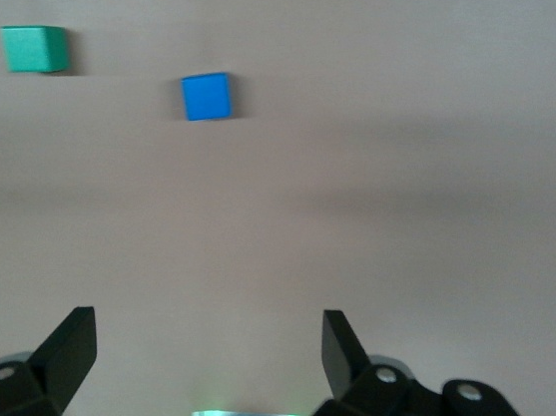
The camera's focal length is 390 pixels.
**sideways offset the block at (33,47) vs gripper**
Should be 21.6cm left.

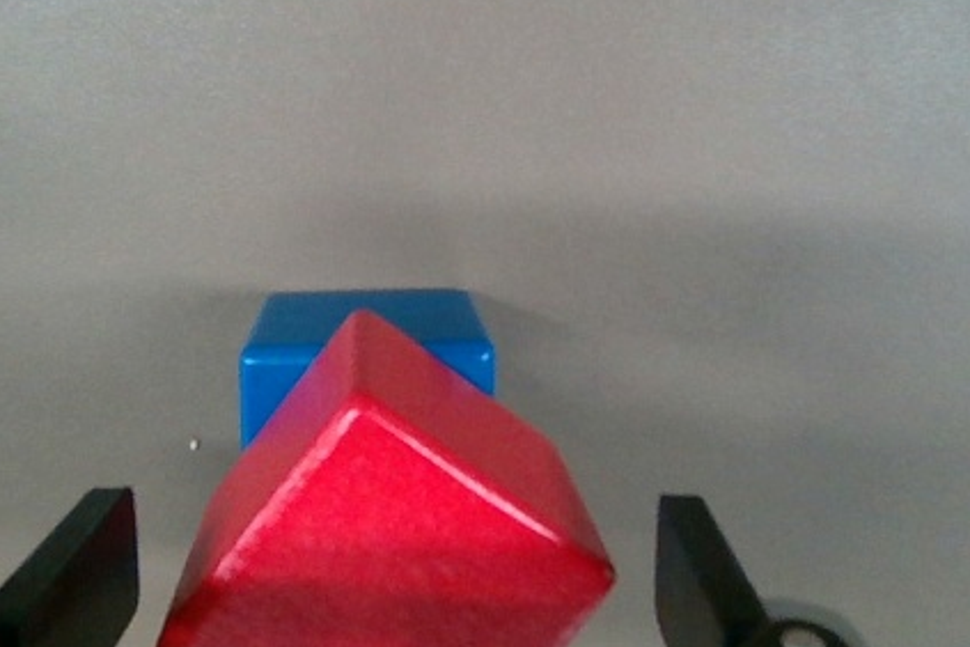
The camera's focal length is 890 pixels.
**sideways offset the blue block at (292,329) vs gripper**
Should be 2.5cm left.

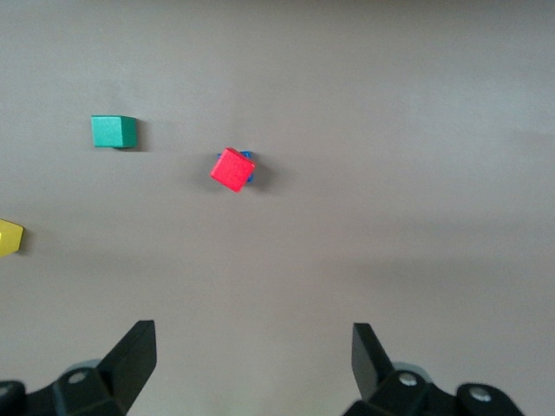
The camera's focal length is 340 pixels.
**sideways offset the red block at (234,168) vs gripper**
Should be 5.2cm left.

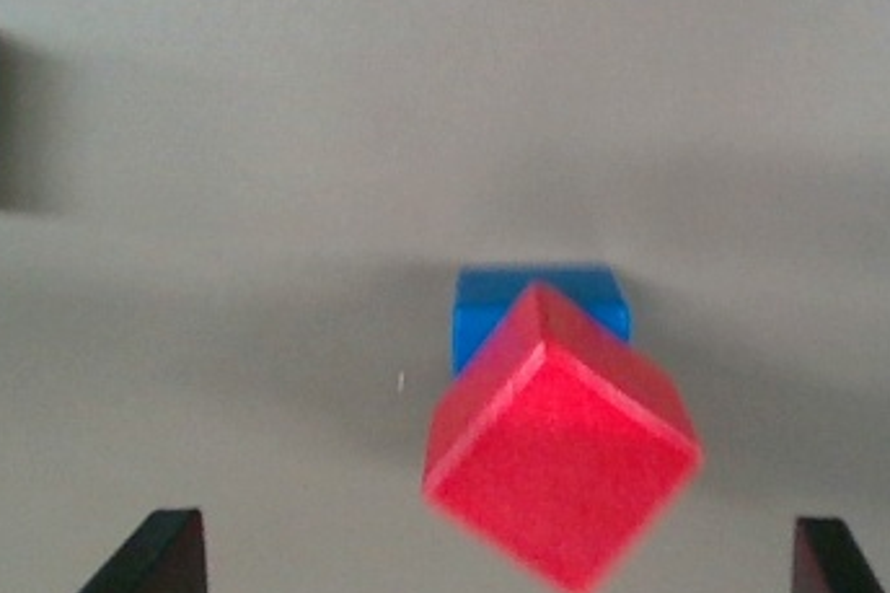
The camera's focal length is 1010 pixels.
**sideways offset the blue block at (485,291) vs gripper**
Should be 1.5cm left.

